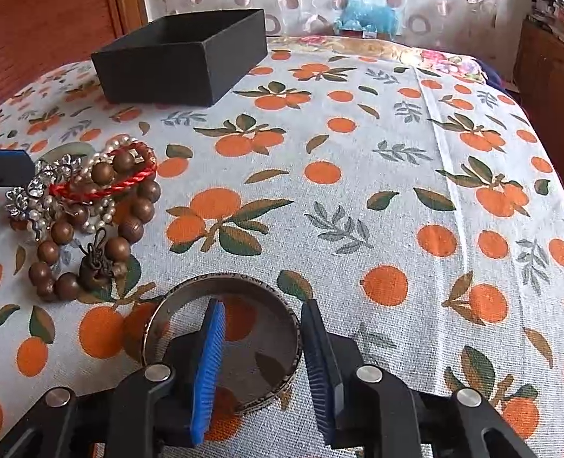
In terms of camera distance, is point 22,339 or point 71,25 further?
point 71,25

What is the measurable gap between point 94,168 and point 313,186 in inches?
4.92

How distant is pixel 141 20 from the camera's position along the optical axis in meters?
1.850

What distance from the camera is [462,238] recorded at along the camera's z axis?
0.154 meters

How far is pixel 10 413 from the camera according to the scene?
9.3 cm

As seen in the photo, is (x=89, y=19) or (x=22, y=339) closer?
(x=22, y=339)

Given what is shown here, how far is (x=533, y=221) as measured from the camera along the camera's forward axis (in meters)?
0.159

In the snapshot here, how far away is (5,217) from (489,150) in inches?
13.95

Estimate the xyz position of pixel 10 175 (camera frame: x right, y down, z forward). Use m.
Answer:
(-0.154, -0.031, 0.142)

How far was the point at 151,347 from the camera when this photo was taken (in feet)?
0.389

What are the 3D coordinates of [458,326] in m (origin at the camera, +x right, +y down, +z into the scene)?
(0.075, 0.041, 0.123)

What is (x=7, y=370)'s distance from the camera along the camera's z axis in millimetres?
108

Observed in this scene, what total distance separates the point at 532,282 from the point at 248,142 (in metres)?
0.189

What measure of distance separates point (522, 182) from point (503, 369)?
5.37 inches

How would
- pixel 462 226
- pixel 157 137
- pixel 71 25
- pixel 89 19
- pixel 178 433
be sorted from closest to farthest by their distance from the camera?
1. pixel 178 433
2. pixel 462 226
3. pixel 157 137
4. pixel 71 25
5. pixel 89 19

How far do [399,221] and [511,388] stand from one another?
0.326 ft

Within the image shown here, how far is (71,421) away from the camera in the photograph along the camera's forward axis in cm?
5.6

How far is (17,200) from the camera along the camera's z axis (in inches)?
6.50

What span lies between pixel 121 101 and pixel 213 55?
11.0 cm

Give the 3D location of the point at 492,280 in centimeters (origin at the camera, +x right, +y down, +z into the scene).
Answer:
(10.1, 2.5, 13.6)

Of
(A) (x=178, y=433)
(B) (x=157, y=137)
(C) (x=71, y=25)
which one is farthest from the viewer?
(C) (x=71, y=25)

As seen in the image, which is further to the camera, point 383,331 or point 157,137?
point 157,137

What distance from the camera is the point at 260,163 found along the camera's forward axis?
198 mm
